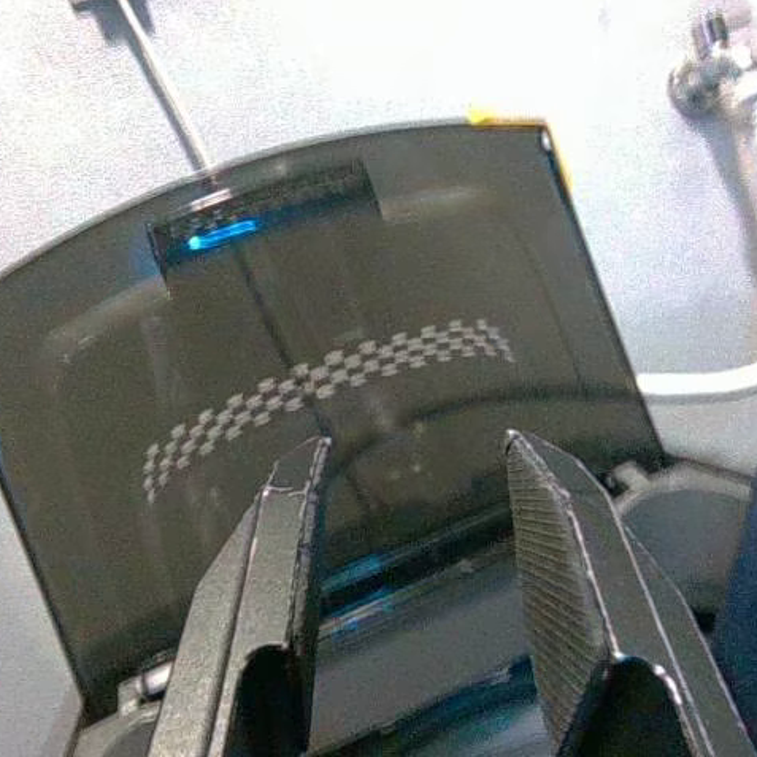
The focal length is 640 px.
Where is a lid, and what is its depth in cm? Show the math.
Position in the image: (386, 292)
Opposite edges: (10, 504), (586, 257)
Span in the image = sqrt((586 - 10)^2 + (504 - 257)^2) = 627 px
True span: about 42.9 cm
Depth = focal length * true span / span in the image = 640 * 42.9 / 627 = 43.8 cm
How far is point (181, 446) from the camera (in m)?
0.406
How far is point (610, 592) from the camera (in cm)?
7.1
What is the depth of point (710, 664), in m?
0.066
